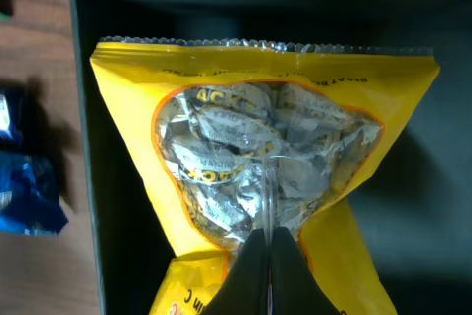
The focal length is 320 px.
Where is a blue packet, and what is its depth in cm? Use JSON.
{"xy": [4, 186], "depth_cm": 17.3}
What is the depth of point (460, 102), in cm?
16.1
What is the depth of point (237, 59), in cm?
10.1
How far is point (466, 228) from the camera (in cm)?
17.7
